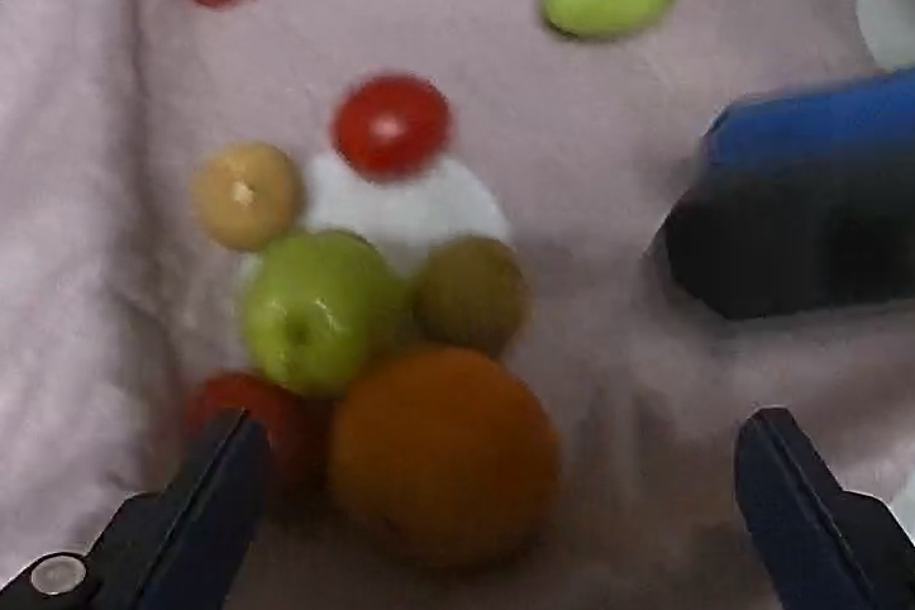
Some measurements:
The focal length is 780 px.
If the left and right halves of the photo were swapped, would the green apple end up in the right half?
yes
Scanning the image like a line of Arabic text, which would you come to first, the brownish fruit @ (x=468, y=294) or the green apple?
the brownish fruit
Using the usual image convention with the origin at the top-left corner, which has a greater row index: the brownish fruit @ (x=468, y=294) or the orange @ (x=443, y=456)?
the orange
